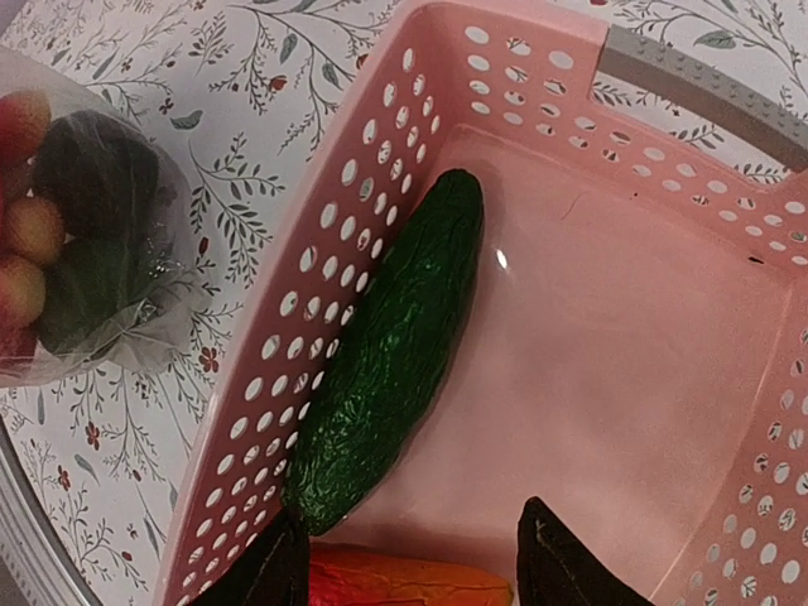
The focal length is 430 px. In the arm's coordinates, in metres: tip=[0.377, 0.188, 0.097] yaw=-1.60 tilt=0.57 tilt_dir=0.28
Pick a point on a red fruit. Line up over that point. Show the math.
Red fruit: at (41, 217)
Where the gripper would land: (450, 439)
Offset right in the picture ≈ -0.168 m
Offset up in the picture ≈ 0.098 m
Picture right, in the arm's axes = (cos(yaw), sin(yaw)) = (cos(-1.60), sin(-1.60)) = (-0.029, -1.000)
Picture up, in the arm's axes = (-sin(yaw), cos(yaw)) = (1.000, -0.029)
Move = offset right · picture right + offset up · picture up = -0.168 · (-0.029, -1.000) + 0.098 · (1.000, -0.029) = (0.103, 0.165) m
Goal = tip + move = (0.377, 0.188) + (0.103, 0.165) = (0.480, 0.353) m
Length of the move = √(0.103² + 0.165²) = 0.195 m
Lined up before the move (within 0.02 m)? 0.195 ≥ 0.02, so no
